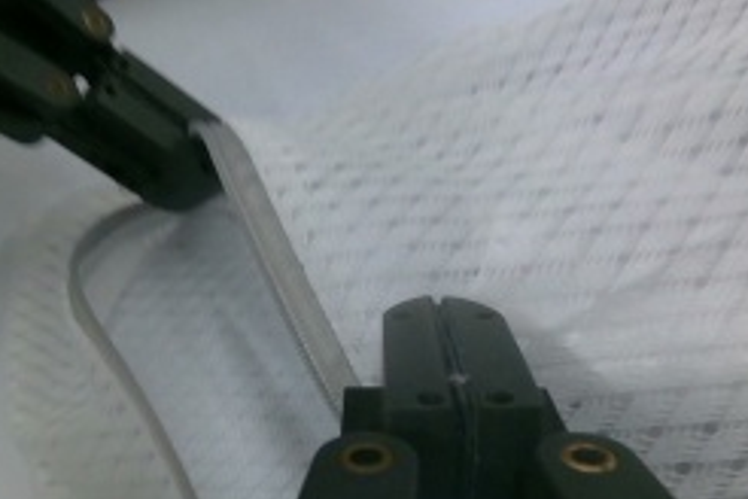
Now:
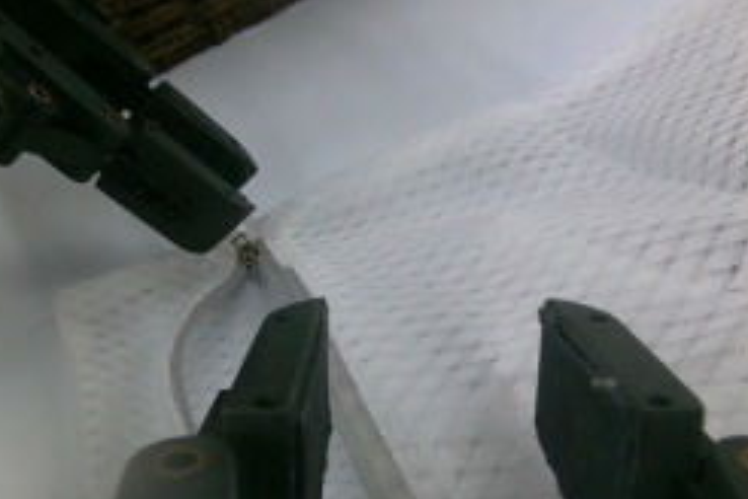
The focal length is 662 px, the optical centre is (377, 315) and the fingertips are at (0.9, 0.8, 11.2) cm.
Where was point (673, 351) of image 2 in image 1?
[700, 254]
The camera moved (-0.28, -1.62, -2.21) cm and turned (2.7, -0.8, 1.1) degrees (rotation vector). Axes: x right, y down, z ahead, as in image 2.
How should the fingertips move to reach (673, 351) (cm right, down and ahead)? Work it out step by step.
In image 1: (700, 254)
Lens distortion: small
Corrected for the turn = (700, 254) rotated by (-2.7, 0.8, -1.1) degrees = (709, 279)
Shift in y = 279 - 351 = -72 px
Pixels from centre = 279 - 315 = -36 px
Depth = (focal length * move down - pixels from centre * move ahead) / shift = (662 * (-1.62) - (-36) * (-2.21)) / (-72) = (-1072.44 - 79.56) / (-72) = -1152 / (-72) = 16.0 cm
Right of the camera = (x - centre x) * depth / focal length = (673 - 377) * 16.0 / 662 = 7.2 cm
Down from the camera = (y - centre y) * depth / focal length = (351 - 315) * 16.0 / 662 = 0.9 cm
Offset = (right, down, depth) - fingertips = (7.2, 0.9, 16.0) - (0.9, 0.8, 11.2) = (6.3, 0.1, 4.8) cm
Would closing now pinch that exact spot? no
